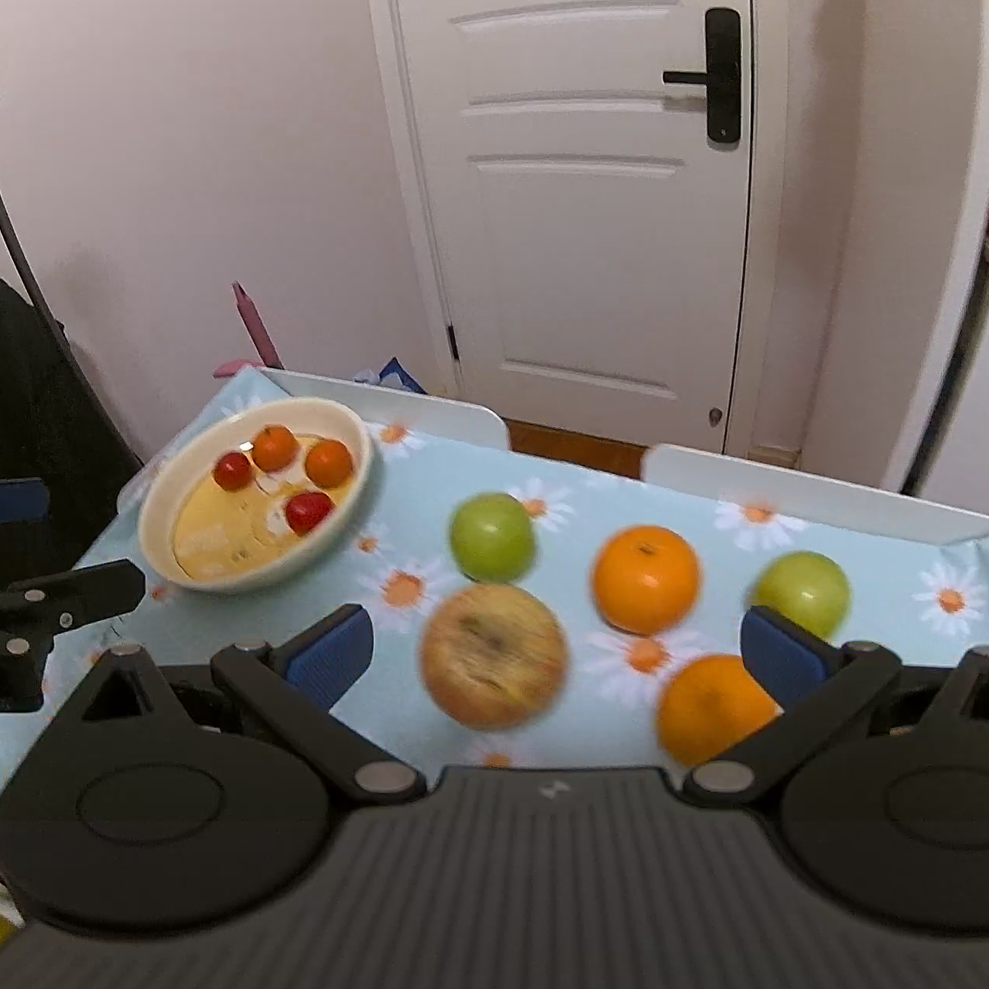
Q1. To pick up the orange at (646, 572), how wide is it across?
A1. 5.7 cm

Q2. Checking: how far is the light blue daisy-print cloth from my camera right now?
A2. 29.8 cm

